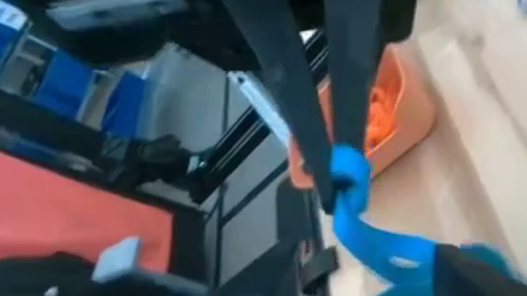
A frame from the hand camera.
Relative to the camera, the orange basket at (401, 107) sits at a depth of 38.9 centimeters.
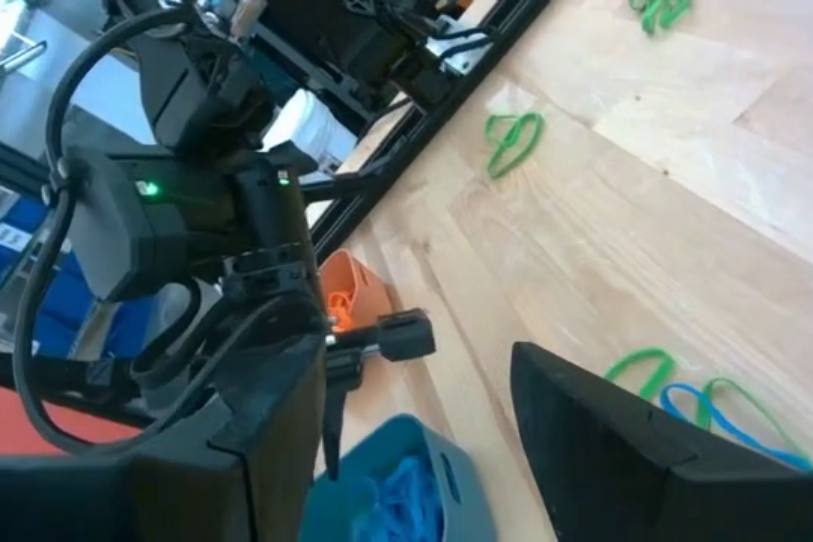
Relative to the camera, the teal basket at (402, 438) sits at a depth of 33.8 centimeters.
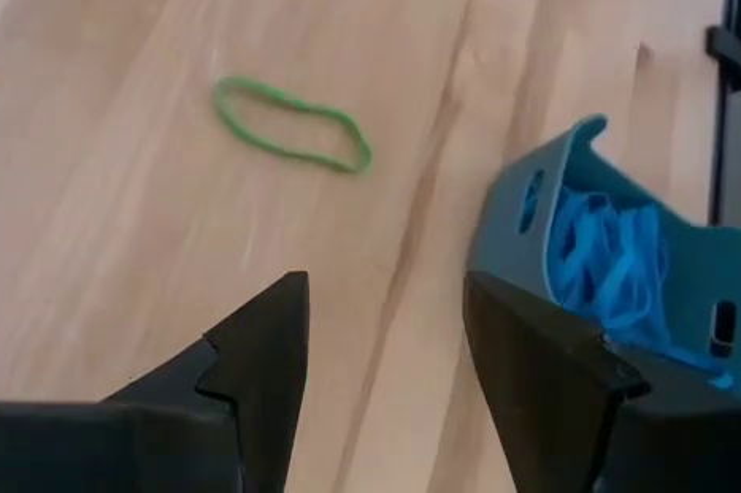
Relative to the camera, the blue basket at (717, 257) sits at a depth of 28.5 centimeters.
